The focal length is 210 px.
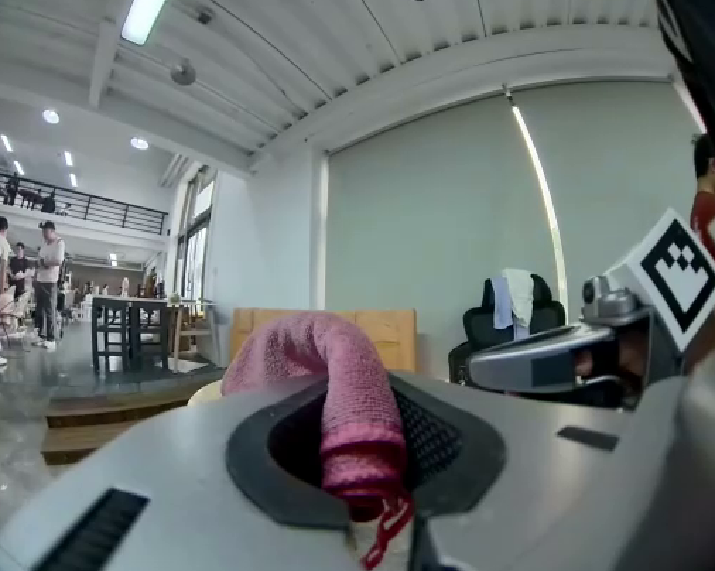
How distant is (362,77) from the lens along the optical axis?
4.415 feet

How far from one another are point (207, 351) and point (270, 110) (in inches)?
114.93

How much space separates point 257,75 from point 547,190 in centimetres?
238.6

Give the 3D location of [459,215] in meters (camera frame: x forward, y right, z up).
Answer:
(1.298, 0.692, 0.462)

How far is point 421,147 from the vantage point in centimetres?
142.8

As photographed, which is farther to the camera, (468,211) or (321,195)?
(321,195)

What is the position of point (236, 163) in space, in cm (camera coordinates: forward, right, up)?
(215.6, -150.1, 147.7)

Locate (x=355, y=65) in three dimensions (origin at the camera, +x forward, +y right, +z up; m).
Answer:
(1.228, -0.021, 1.803)

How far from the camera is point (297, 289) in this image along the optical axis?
1.802 m

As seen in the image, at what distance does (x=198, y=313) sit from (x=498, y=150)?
4024 mm

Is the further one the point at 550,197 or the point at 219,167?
the point at 219,167

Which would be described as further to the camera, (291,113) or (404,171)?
(291,113)

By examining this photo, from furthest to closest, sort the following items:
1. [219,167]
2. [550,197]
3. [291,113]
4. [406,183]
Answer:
[219,167] → [291,113] → [406,183] → [550,197]

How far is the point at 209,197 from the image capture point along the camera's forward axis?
12.594ft

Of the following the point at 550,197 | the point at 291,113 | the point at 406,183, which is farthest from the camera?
the point at 291,113

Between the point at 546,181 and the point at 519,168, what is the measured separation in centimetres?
19.5

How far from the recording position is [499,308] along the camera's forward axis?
2.916 feet

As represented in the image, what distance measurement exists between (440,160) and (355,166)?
2.522 ft

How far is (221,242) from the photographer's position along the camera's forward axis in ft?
8.971

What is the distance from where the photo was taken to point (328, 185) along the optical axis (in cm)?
190.9

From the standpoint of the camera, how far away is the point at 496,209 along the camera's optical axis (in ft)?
3.844

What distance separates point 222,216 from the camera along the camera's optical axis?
2787 mm

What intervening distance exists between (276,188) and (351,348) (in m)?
2.429
